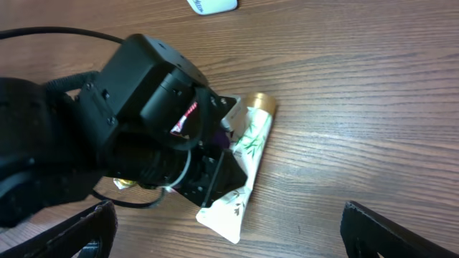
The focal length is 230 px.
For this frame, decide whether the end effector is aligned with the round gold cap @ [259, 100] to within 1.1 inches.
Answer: No.
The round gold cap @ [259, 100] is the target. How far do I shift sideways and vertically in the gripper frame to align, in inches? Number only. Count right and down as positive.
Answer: 1.8, 1.4
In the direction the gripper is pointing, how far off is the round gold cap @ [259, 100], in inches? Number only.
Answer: 10.3
